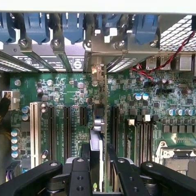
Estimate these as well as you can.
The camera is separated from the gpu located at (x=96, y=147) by 13.1 centimeters.
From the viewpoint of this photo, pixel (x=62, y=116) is 20.8 centimeters away.
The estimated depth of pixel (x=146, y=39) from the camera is 9.5 centimeters.
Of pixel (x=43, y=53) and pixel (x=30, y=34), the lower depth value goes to pixel (x=30, y=34).
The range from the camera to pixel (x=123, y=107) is 21.7 centimeters.
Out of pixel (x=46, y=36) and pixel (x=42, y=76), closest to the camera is pixel (x=46, y=36).
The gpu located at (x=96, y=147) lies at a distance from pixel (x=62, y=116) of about 9.1 centimeters.
